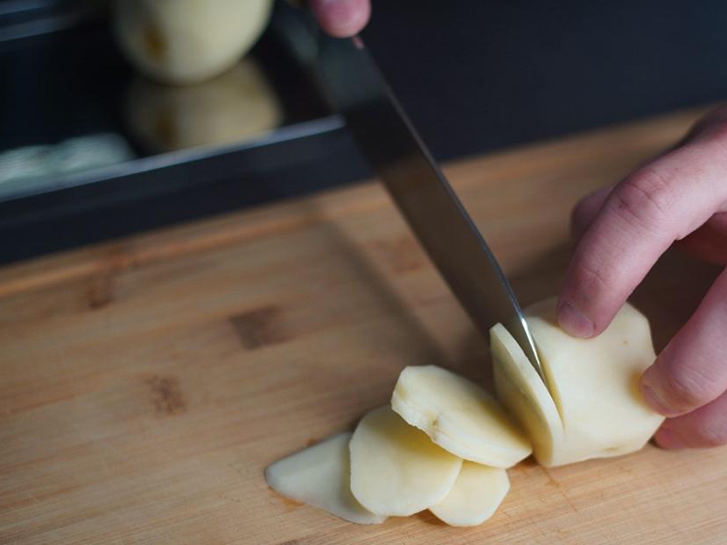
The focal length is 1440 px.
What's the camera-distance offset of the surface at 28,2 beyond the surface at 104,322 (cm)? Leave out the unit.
17.6
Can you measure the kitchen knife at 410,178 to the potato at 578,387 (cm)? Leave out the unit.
12.1
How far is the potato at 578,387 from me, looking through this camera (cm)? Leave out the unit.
49.4
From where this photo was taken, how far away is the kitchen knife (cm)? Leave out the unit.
56.2
